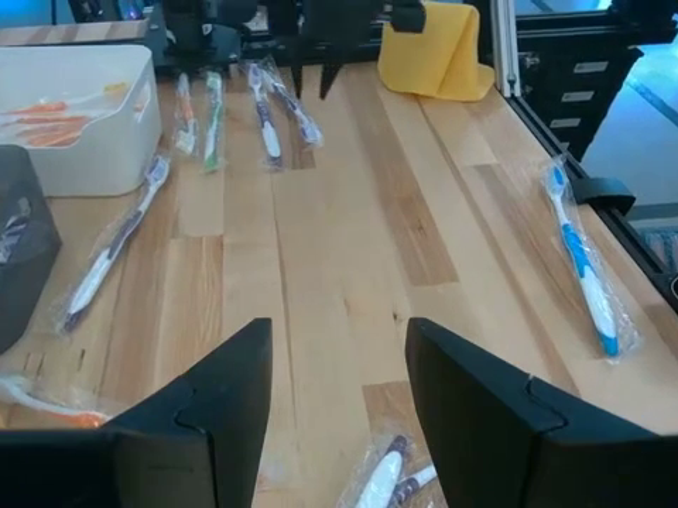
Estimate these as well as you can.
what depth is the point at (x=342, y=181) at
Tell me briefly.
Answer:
In this image, the depth of the point at (x=342, y=181) is roughly 16.8 inches.
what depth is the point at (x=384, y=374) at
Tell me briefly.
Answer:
In this image, the depth of the point at (x=384, y=374) is roughly 11.6 inches.
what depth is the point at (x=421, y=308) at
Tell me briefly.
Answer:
In this image, the depth of the point at (x=421, y=308) is roughly 13.0 inches.
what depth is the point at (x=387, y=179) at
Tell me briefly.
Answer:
In this image, the depth of the point at (x=387, y=179) is roughly 16.9 inches.
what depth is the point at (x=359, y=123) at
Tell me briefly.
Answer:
In this image, the depth of the point at (x=359, y=123) is roughly 19.5 inches.
